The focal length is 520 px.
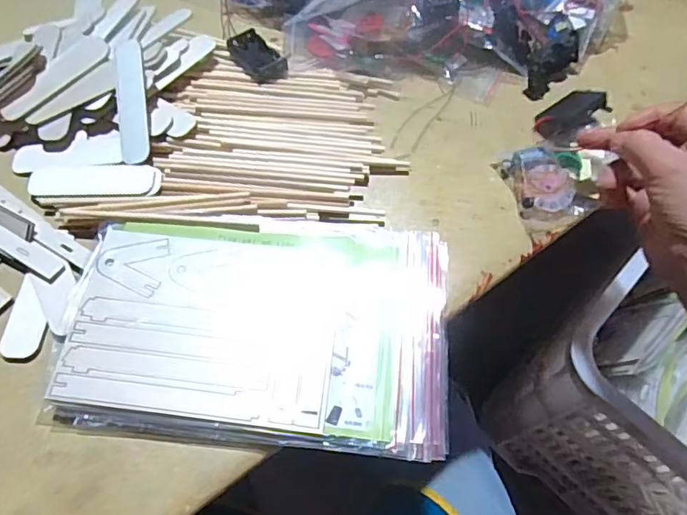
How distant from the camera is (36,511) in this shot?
12.24 inches

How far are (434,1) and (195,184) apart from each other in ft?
0.910

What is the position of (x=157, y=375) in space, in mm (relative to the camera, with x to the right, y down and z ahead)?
(-123, 78, 340)

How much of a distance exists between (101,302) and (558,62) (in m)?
0.454

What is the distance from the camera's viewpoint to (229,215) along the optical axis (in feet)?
1.315

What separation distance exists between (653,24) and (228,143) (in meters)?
0.463

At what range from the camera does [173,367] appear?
34.4 cm

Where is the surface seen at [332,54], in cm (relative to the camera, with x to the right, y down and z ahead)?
(-1.0, -19.1, 48.9)

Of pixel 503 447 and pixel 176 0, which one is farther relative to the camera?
pixel 503 447

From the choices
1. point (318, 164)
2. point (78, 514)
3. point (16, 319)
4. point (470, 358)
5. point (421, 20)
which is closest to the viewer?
point (78, 514)

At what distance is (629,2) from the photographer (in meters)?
0.571

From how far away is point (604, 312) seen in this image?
1.674 ft

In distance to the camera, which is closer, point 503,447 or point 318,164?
point 318,164

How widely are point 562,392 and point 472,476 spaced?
4.96 inches

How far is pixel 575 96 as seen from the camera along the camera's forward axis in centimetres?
47.8

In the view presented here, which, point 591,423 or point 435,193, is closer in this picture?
point 435,193

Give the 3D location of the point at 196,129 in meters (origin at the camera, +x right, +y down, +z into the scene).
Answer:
(-0.126, -0.109, 0.439)

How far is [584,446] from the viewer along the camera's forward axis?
57.9 cm

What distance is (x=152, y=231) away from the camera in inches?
15.35

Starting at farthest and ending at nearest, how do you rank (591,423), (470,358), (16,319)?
(470,358) > (591,423) > (16,319)

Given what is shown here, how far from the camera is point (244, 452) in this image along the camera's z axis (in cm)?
33.1

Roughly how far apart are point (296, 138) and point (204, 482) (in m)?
0.275

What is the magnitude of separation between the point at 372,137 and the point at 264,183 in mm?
106
